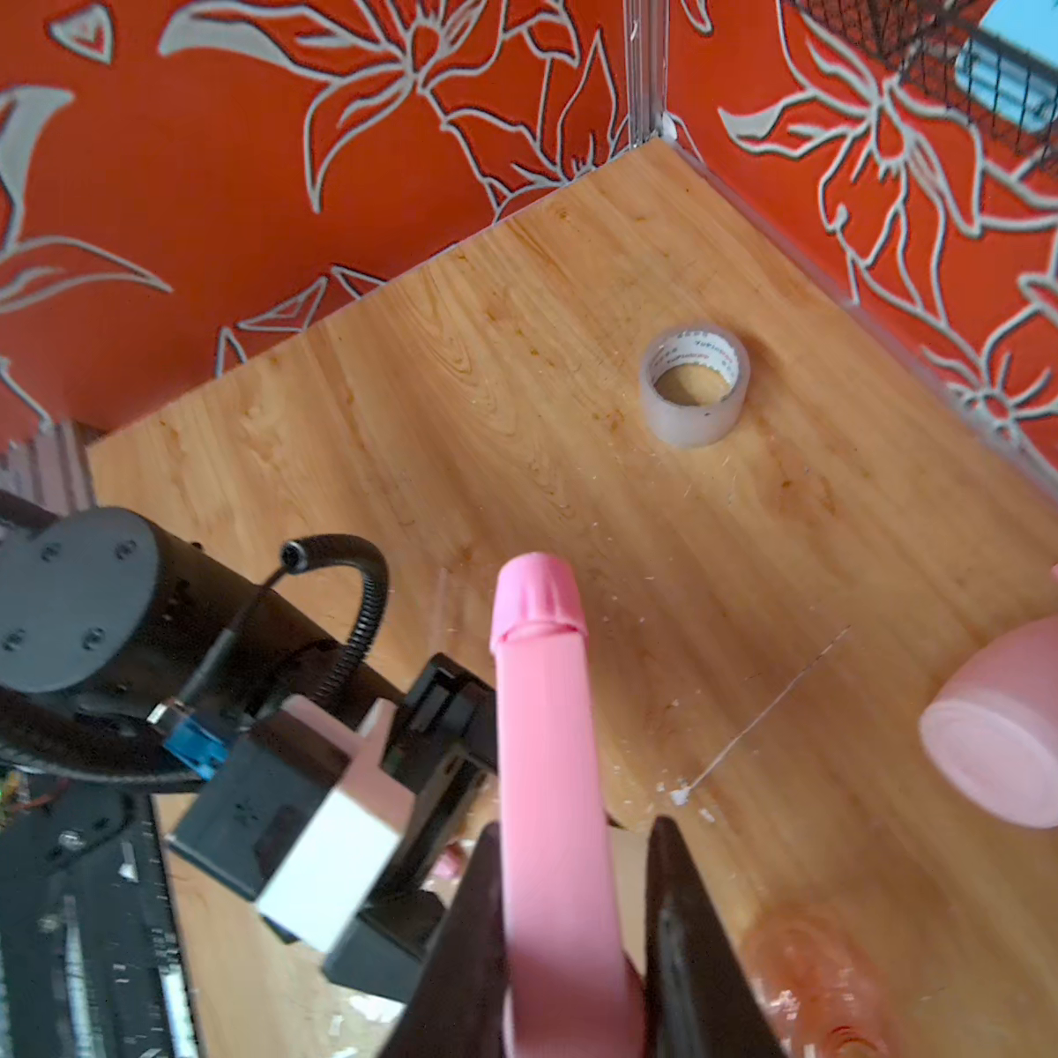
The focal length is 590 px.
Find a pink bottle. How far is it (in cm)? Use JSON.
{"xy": [1019, 721], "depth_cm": 32.9}
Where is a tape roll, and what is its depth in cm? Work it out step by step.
Position in the image: (684, 424)
Opposite edges: (694, 325), (694, 447)
Size in the image = 447 − 325 = 122 px
Actual size ≈ 10.4 cm
Distance = focal length × actual size ÷ size in the image = 590 × 10.4 ÷ 122 = 50.3 cm
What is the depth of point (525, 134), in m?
0.680
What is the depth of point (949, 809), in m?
0.392
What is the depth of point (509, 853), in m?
0.077
